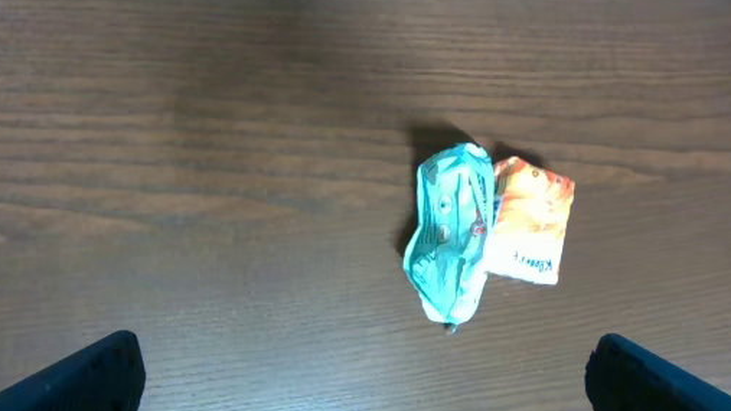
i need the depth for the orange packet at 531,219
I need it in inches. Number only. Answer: 11.7
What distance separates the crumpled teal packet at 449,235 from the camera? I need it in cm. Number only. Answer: 29.2
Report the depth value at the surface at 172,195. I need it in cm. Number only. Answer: 28.0
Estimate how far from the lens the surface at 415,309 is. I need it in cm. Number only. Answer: 31.0
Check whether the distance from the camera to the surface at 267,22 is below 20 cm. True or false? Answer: false
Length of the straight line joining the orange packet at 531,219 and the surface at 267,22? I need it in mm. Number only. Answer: 214
